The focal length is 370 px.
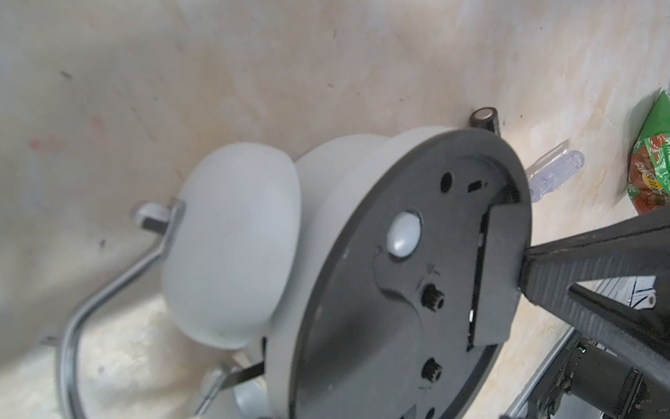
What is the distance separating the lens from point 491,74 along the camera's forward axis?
0.614 feet

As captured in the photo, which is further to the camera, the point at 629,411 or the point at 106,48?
the point at 629,411

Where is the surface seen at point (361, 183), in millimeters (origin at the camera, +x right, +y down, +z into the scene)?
(7, -5, 85)

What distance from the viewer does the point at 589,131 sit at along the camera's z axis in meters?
0.294

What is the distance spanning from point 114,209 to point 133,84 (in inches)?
1.18

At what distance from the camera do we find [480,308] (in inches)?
4.85

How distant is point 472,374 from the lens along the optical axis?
0.140 meters

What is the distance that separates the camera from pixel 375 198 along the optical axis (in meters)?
0.082

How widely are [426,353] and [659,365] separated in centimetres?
8.4

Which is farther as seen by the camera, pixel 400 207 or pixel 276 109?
pixel 276 109

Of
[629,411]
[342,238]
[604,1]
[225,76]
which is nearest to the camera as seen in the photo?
[342,238]

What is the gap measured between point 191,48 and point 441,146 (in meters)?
0.069

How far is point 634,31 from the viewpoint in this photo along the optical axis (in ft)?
0.992

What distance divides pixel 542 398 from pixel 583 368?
0.237 ft

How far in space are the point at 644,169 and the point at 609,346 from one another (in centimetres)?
35.4

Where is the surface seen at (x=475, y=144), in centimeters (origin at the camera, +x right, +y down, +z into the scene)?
(3.8, -1.6, 9.6)

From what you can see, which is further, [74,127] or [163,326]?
[163,326]

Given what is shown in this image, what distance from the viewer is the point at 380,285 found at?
0.092 meters

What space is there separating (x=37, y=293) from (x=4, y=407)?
0.091ft

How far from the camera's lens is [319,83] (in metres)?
0.128

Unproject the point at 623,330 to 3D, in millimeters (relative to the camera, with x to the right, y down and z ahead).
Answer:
(104, 41, 122)

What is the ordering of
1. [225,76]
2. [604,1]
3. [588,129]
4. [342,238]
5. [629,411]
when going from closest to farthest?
1. [342,238]
2. [225,76]
3. [604,1]
4. [588,129]
5. [629,411]

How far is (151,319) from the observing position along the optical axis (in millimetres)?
115
